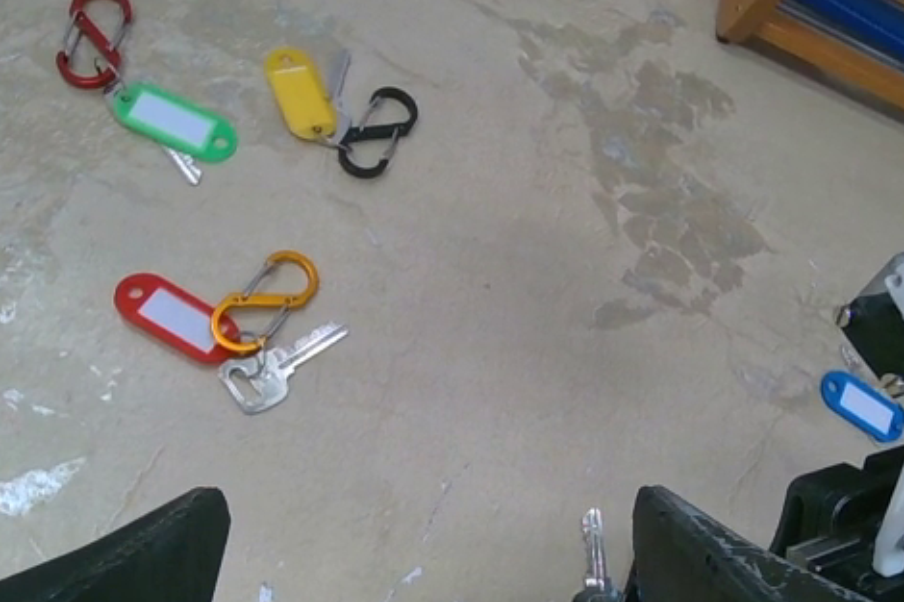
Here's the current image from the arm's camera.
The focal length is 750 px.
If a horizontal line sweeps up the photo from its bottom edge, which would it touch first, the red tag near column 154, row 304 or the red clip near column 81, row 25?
the red tag
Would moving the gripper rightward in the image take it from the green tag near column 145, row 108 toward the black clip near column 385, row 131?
yes
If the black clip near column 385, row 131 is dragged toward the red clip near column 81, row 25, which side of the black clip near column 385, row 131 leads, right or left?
left
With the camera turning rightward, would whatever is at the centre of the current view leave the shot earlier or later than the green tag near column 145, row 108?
later
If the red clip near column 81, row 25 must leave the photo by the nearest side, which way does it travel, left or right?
left
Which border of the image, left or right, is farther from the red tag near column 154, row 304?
right
